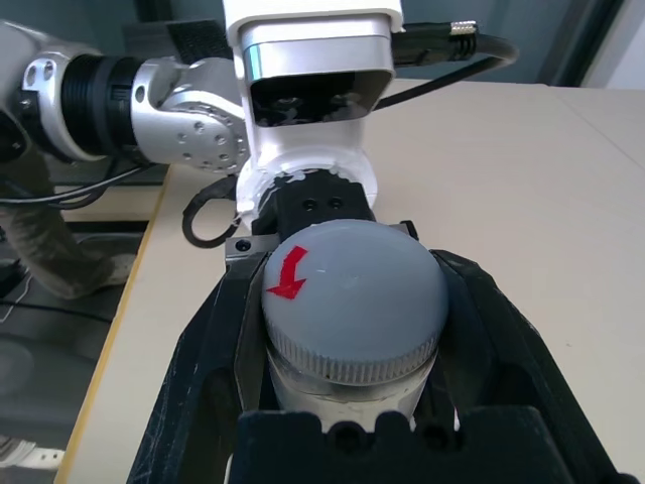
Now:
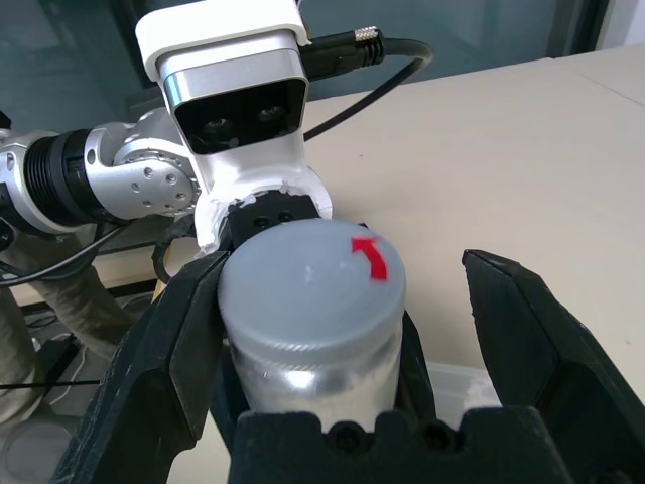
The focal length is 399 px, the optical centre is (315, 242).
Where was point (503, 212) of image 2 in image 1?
[487, 222]
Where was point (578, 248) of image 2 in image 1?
[547, 268]
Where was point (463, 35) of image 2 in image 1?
hidden
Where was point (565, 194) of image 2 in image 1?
[543, 217]
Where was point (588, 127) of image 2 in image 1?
[571, 159]
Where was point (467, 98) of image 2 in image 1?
[468, 106]
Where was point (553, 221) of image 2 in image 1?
[529, 239]
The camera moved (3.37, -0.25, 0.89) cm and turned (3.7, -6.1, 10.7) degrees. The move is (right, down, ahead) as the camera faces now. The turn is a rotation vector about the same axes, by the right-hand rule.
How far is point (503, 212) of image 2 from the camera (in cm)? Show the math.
Match in image 1: (487, 222)
Lens distortion: small
Without the rotation = (487, 222) rotated by (-3.7, 6.1, -10.7) degrees = (534, 210)
Parallax in x = 534 - 503 = 31 px
Pixels from centre = 534 - 315 = 219 px
Depth = (focal length × move right - pixels from centre × move ahead) / parallax = (399 × 3.37 - 219 × 0.89) / 31 = (1344.63 - 194.91) / 31 = 1149.72 / 31 = 37.1 cm
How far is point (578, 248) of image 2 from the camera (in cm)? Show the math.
Match in image 1: (547, 268)
Lens distortion: small
Without the rotation = (547, 268) rotated by (-3.7, 6.1, -10.7) degrees = (612, 246)
Parallax in x = 612 - 578 = 34 px
Pixels from centre = 612 - 315 = 297 px
Depth = (focal length × move right - pixels from centre × move ahead) / parallax = (399 × 3.37 - 297 × 0.89) / 34 = (1344.63 - 264.33) / 34 = 1080.3 / 34 = 31.8 cm
